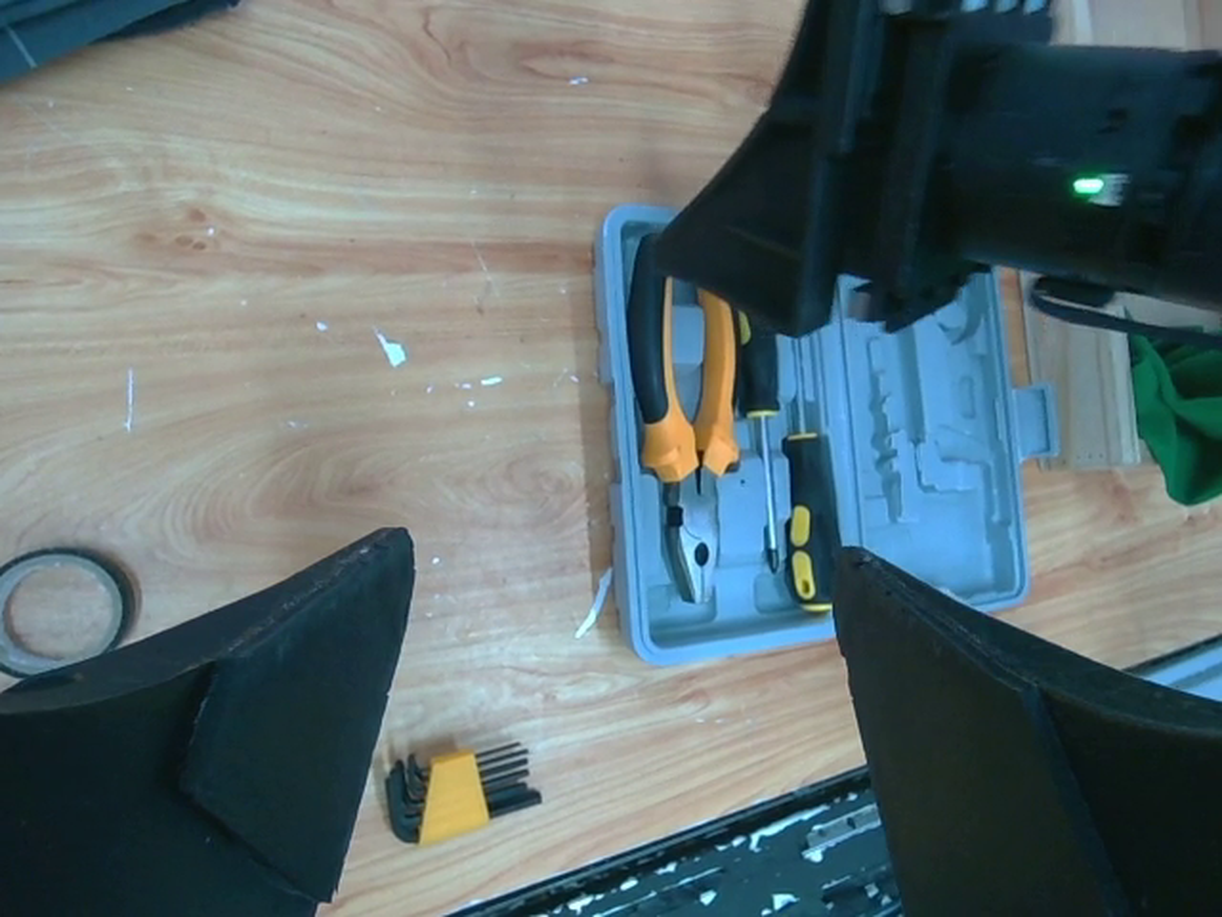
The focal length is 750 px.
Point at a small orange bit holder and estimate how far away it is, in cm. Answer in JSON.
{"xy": [461, 791], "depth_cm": 28.4}
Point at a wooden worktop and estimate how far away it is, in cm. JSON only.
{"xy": [289, 287], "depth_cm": 28.6}
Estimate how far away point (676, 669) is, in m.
0.344
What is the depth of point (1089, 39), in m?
0.436
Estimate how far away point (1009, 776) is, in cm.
7.9
